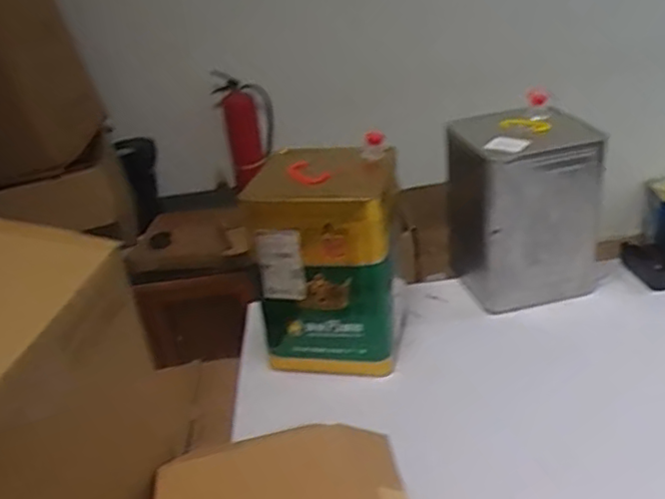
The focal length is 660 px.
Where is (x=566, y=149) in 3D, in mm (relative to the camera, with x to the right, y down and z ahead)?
(419, -179, 1181)

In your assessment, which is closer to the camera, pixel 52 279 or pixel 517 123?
pixel 52 279

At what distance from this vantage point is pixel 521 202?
1.213 meters

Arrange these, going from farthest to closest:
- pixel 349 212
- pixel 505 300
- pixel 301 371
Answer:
pixel 505 300 → pixel 301 371 → pixel 349 212

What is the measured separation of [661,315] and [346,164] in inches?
26.61

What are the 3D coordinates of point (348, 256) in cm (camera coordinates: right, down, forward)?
(2.5, 1.1, 107.3)

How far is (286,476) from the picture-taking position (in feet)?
2.904

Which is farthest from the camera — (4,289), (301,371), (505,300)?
(505,300)

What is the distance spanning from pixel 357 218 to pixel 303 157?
0.572 feet

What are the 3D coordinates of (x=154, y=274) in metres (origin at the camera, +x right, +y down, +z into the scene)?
(-0.546, 0.075, 2.023)

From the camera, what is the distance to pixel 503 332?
1.308 m

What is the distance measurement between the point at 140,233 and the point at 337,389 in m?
1.161

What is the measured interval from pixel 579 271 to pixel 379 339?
1.436 feet

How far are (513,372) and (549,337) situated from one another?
0.118 metres

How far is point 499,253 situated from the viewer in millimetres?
1291

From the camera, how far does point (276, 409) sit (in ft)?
4.017

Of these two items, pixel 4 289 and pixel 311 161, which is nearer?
pixel 4 289

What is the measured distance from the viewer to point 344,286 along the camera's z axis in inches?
43.32

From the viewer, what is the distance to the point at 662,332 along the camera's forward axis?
1.220 metres

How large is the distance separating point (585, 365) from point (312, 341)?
494 millimetres

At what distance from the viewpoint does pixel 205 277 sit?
6.568 feet

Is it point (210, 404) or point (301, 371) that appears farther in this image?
point (210, 404)

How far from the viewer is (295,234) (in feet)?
3.456
